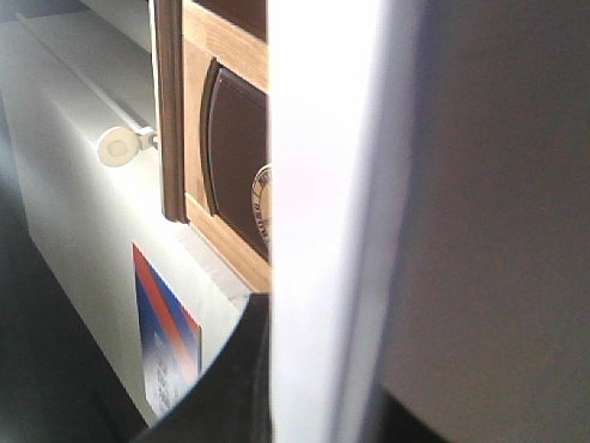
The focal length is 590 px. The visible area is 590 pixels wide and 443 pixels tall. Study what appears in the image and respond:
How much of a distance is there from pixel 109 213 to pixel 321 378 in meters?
1.56

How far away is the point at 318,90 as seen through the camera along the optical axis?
6.1 centimetres

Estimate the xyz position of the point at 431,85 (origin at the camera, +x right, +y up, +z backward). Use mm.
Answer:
(45, 45, -192)

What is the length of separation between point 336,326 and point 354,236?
3.3 cm

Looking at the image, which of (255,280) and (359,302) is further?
(255,280)

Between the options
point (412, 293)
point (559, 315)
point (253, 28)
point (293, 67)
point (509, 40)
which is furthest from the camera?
point (253, 28)

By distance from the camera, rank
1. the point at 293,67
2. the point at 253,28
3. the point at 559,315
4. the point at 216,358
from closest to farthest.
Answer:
1. the point at 293,67
2. the point at 216,358
3. the point at 559,315
4. the point at 253,28

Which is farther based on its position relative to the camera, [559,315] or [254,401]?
[559,315]

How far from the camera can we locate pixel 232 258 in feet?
3.27

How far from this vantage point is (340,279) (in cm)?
6.4

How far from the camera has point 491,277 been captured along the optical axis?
1.223 ft

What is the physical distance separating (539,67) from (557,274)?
14.2 centimetres

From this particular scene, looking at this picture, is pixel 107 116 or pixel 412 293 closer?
pixel 412 293

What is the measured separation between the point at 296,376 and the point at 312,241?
3.3 cm

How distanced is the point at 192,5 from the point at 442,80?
0.65 m

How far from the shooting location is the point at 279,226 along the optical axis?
7.6cm

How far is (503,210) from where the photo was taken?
1.183 feet

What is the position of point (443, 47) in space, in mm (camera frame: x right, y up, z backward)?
(68, 80, -270)

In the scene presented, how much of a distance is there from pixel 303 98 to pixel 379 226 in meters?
0.02

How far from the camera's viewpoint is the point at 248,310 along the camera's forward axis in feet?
0.35

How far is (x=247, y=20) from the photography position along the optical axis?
2.579 feet

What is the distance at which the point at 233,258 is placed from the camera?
3.252 ft

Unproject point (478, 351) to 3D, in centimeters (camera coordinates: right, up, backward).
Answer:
(12.6, -8.9, -41.8)
